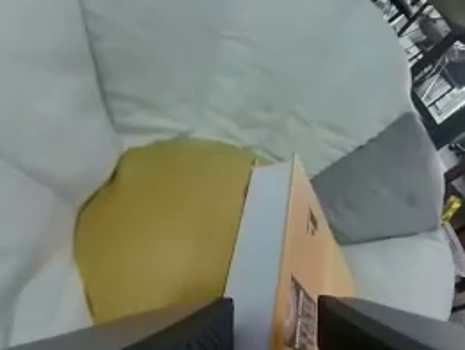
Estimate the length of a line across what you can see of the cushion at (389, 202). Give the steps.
Real span ≈ 19.3 cm
Endpoints: (361, 145), (405, 234)
Span in the image = √((405 − 361)² + (234 − 145)²) = 99 px
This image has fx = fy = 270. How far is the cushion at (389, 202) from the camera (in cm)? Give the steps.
Depth = focal length × real span ÷ span in the image = 270 × 19.3 ÷ 99 = 52.6 cm
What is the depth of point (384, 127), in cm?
51.2
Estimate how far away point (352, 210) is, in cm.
48.0
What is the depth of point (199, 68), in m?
0.34
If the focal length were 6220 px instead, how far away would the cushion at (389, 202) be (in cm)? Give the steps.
Depth = focal length × real span ÷ span in the image = 6220 × 19.3 ÷ 99 = 1212.6 cm
